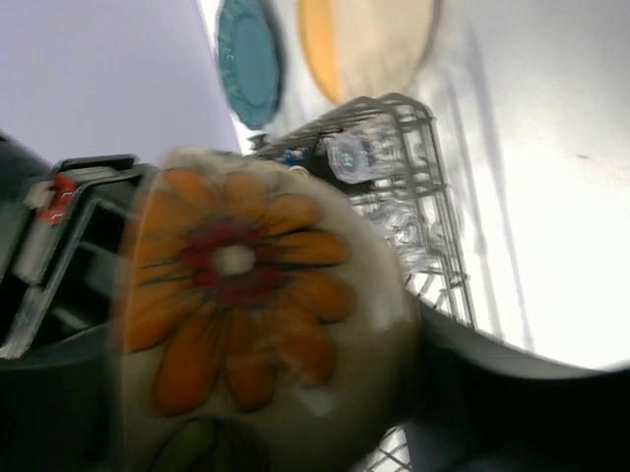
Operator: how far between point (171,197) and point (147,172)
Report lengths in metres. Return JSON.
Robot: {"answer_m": 0.114}
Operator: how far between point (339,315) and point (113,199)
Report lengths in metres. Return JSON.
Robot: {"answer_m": 0.110}
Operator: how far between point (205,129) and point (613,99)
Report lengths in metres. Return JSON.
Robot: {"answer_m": 0.633}
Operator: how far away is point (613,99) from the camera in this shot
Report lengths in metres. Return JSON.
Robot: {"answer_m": 0.251}
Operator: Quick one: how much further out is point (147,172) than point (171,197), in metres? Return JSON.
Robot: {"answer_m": 0.100}
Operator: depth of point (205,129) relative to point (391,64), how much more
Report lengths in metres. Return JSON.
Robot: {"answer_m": 0.343}
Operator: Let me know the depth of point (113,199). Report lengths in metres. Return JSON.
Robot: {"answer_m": 0.147}
